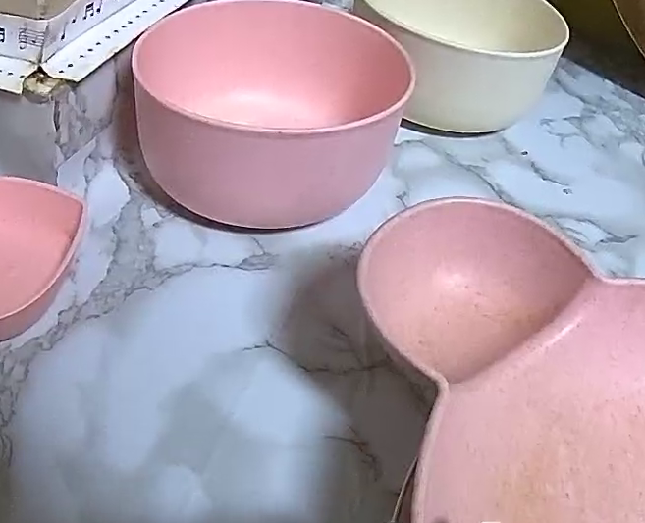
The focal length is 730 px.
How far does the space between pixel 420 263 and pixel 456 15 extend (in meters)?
0.24

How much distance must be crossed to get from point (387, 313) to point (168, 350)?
0.283 feet

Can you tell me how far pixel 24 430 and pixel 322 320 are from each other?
0.11 m

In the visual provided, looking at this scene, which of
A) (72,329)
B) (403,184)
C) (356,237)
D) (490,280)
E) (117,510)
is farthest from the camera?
(403,184)

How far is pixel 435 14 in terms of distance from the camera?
40.5cm

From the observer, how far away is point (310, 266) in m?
0.29

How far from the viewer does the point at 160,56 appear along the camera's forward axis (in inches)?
11.85

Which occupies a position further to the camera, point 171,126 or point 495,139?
point 495,139

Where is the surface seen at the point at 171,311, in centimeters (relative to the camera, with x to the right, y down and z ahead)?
(-5.5, 1.7, 26.4)

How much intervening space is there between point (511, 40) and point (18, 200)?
27.5cm

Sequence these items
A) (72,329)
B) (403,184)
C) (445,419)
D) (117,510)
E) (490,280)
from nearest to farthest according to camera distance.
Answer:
(445,419) < (117,510) < (490,280) < (72,329) < (403,184)

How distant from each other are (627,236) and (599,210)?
0.068 ft

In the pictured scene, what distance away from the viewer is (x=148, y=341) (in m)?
0.25

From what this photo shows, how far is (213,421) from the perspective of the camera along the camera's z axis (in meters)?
0.23

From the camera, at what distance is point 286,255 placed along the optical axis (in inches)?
11.48

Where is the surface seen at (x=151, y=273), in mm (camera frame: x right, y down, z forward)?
(-65, 3, 276)

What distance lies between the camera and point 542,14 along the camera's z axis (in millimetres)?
379

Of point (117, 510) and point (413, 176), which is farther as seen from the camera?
point (413, 176)

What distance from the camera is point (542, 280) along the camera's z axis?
8.79 inches

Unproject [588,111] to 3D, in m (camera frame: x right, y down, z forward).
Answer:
(0.157, -0.094, 0.418)

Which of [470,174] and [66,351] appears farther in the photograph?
[470,174]

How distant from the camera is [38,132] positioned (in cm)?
27.4

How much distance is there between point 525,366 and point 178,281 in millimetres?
134
